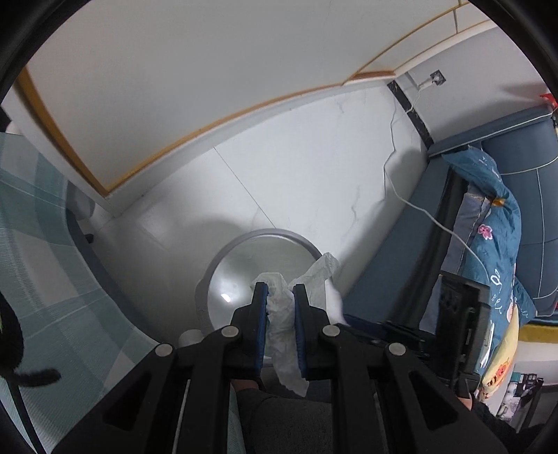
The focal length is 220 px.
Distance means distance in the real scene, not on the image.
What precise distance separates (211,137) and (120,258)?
33.3 centimetres

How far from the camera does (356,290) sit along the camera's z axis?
0.575m

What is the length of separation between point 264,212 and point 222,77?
0.340 m

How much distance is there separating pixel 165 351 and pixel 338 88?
874mm

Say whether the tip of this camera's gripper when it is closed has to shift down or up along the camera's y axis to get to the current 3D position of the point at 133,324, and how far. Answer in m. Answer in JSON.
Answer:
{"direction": "down", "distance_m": 0.087}

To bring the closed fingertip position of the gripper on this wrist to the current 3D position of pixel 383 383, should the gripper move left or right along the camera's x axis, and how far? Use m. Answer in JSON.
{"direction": "right", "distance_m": 0.034}

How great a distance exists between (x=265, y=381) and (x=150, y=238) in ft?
1.422

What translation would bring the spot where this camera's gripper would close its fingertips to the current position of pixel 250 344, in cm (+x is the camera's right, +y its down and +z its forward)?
(-0.9, 0.3, -6.2)

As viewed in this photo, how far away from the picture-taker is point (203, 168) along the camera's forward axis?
1.558ft

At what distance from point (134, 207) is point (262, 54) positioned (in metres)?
0.398

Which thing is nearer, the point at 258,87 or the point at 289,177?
the point at 258,87

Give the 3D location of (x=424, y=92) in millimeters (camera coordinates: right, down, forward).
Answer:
(898, -889, 847)

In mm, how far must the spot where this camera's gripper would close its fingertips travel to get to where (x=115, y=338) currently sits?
188

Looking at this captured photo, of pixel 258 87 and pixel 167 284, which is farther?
pixel 167 284

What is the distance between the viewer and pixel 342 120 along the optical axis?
0.711m

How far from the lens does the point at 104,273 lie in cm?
25.9

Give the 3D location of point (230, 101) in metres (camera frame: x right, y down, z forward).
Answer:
(-0.090, -0.256, 0.337)

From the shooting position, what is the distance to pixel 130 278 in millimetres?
380

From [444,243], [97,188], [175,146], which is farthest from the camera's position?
[444,243]

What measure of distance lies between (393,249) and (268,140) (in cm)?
49.7

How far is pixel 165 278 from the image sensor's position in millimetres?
416

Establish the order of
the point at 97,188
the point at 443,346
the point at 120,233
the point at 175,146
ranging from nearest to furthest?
1. the point at 443,346
2. the point at 97,188
3. the point at 175,146
4. the point at 120,233

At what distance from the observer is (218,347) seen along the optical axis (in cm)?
6.3

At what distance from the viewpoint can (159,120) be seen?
24.5cm

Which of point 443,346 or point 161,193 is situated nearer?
point 443,346

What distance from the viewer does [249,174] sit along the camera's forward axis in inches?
20.69

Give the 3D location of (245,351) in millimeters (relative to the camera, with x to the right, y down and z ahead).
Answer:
(-11, 39, 67)
